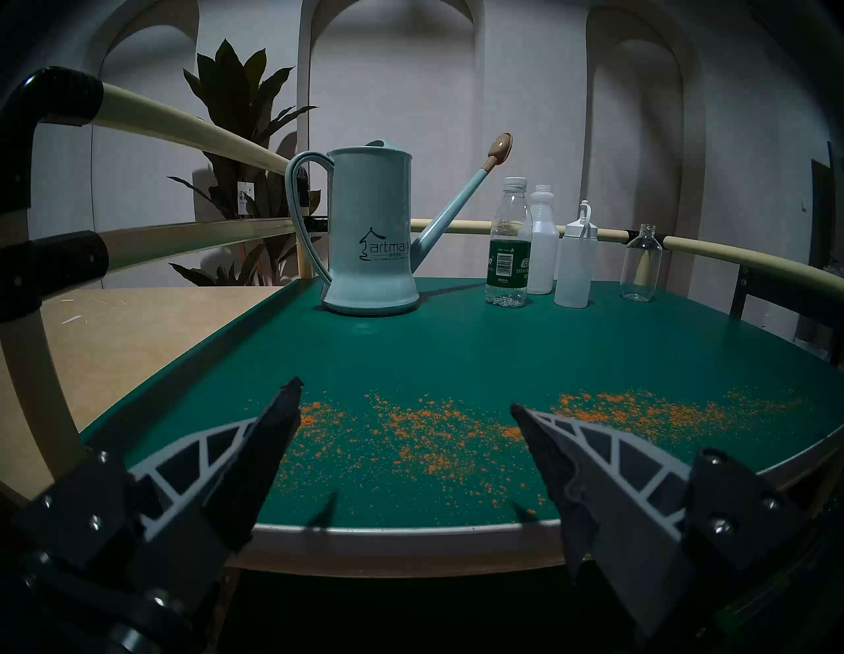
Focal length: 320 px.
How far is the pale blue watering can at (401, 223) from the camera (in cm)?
39.7
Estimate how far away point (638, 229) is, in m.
1.730
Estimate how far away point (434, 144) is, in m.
1.512
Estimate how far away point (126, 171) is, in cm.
138.5
